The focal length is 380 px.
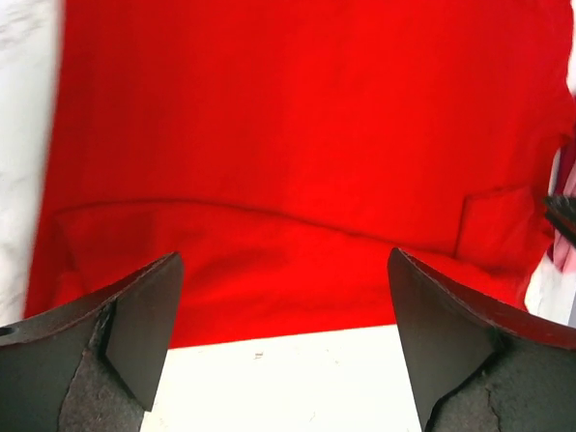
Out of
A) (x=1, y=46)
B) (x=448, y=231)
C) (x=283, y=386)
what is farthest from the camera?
(x=448, y=231)

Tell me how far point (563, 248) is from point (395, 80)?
423 millimetres

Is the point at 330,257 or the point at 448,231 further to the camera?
the point at 448,231

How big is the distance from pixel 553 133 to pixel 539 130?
0.106ft

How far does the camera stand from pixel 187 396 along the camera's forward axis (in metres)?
0.247

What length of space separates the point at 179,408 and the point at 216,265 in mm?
97

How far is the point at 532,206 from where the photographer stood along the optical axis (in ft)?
1.621

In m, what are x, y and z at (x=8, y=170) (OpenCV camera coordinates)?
(-0.130, -0.021, 0.174)

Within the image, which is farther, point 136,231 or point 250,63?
point 250,63

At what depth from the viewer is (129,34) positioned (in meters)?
0.194

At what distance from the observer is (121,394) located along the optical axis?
0.095m

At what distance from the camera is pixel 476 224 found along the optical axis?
0.427 m

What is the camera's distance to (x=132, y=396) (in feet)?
0.331

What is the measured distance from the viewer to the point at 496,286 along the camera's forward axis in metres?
0.414

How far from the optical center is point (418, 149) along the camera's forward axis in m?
0.349

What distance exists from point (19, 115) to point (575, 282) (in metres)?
0.830

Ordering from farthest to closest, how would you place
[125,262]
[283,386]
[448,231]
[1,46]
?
[448,231] > [283,386] > [125,262] > [1,46]

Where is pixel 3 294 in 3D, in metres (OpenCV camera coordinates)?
(-0.137, 0.038, 0.180)

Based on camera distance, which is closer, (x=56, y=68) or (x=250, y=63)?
(x=56, y=68)

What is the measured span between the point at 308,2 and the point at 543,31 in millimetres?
375

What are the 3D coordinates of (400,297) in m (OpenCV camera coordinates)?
(0.039, 0.028, 0.133)

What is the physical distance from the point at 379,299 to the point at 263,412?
0.448 feet

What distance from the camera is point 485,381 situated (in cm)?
7.5
